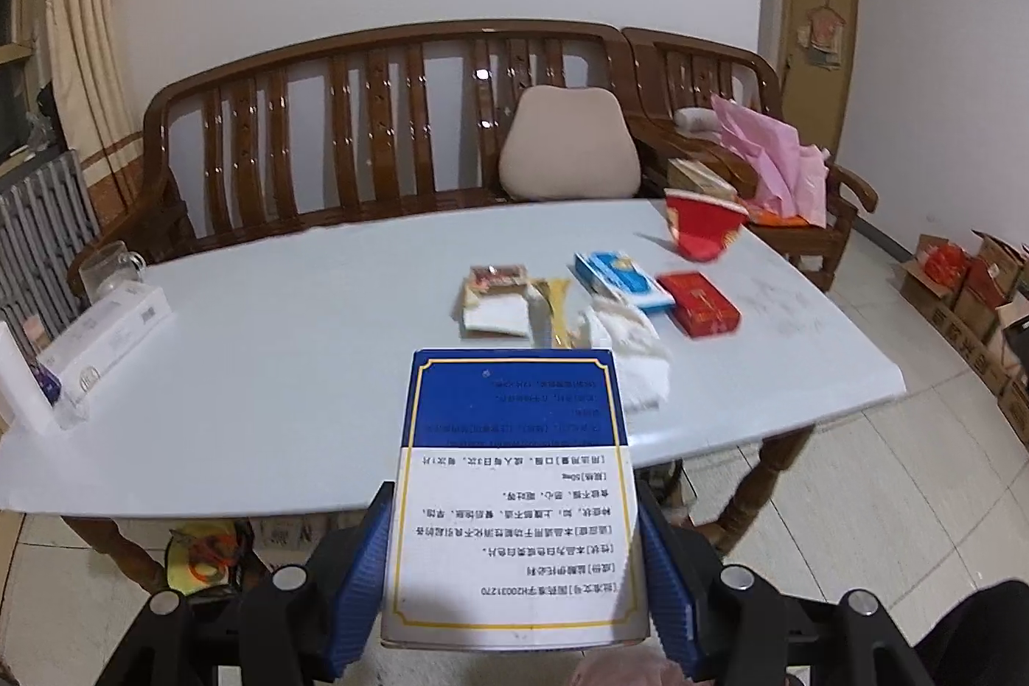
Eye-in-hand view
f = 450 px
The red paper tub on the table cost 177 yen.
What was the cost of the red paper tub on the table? The red paper tub cost 177 yen.
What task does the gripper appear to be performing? Holding a box above a table
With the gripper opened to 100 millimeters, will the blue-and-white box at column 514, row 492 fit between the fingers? Yep.
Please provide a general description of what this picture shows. A gripper holds a printed carton in front of a pale-covered table bearing assorted boxes and other items, with a glossy wooden bench, a beige cushion and a wooden chair behind it.
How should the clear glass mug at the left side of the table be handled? Gently, by its handle, to avoid breakage
